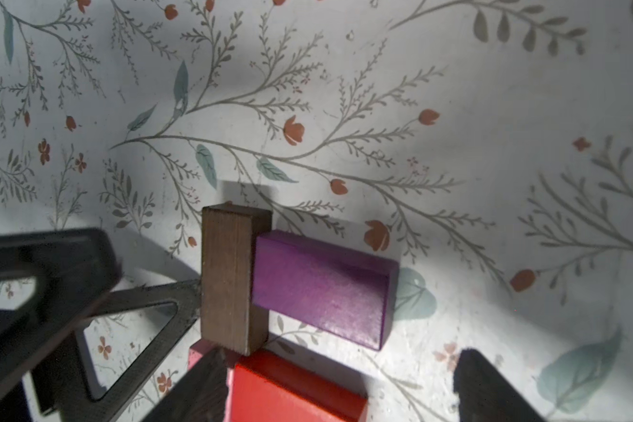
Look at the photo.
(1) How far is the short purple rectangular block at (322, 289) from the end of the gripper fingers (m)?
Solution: About 0.034 m from the short purple rectangular block at (322, 289).
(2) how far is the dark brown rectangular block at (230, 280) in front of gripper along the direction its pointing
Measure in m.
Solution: Looks like 0.049 m.
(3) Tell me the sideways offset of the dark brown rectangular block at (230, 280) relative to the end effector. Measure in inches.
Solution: About 2.1 in to the left.
